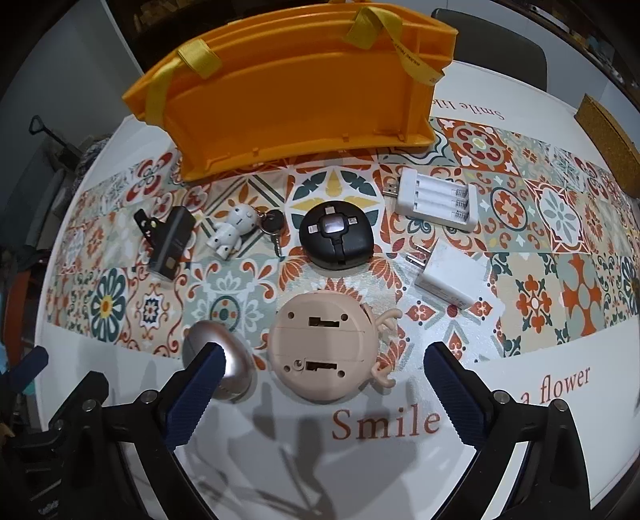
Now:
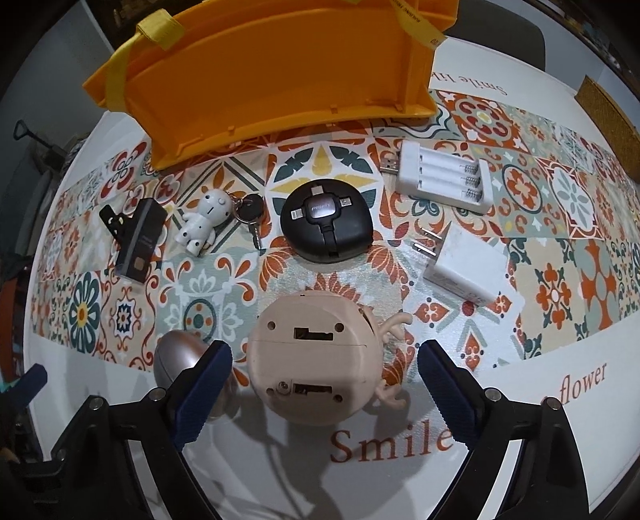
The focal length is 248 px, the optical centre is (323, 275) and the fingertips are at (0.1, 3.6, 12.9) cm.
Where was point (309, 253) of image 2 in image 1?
[321, 261]
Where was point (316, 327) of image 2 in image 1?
[326, 317]
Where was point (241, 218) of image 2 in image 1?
[264, 229]
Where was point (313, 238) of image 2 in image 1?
[325, 249]
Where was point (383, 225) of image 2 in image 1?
[383, 240]
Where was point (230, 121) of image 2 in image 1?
[254, 142]
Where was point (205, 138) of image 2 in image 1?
[232, 156]
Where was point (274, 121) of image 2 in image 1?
[293, 145]
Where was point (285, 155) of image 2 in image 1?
[302, 177]
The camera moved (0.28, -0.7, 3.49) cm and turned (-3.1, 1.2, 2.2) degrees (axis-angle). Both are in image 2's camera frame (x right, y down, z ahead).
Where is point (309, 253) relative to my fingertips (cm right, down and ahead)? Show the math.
In image 1: (321, 261)
Lens distortion: small
With the camera's turn undone = (321, 261) rotated by (3.1, -1.2, -2.2) degrees = (315, 248)
Shift in x = 315 - 309 = 6 px, too small to triangulate
Depth: about 14.4 cm
Right of the camera = (x - centre x) * depth / focal length = (309 - 323) * 14.4 / 248 = -0.8 cm
Down from the camera = (y - centre y) * depth / focal length = (253 - 275) * 14.4 / 248 = -1.3 cm
Offset = (right, down, depth) - fingertips = (-0.8, -1.3, 14.4) - (0.1, 3.6, 12.9) = (-0.9, -4.9, 1.5) cm
Between the fingers? no
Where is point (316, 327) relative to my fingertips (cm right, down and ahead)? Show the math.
In image 1: (326, 317)
Lens distortion: small
With the camera's turn undone = (326, 317) rotated by (3.1, -1.2, -2.2) degrees = (322, 303)
Shift in y = 303 - 327 = -24 px
Pixels from centre = 303 - 275 = 28 px
Depth = (focal length * move down - pixels from centre * move ahead) / shift = (248 * (-0.7) - 28 * 3.49) / (-24) = (-173.6 - 97.72) / (-24) = -271.32 / (-24) = 11.3 cm
Right of the camera = (x - centre x) * depth / focal length = (316 - 323) * 11.3 / 248 = -0.3 cm
Down from the camera = (y - centre y) * depth / focal length = (327 - 275) * 11.3 / 248 = 2.4 cm
Offset = (right, down, depth) - fingertips = (-0.3, 2.4, 11.3) - (0.1, 3.6, 12.9) = (-0.4, -1.2, -1.6) cm
Between the fingers? maybe
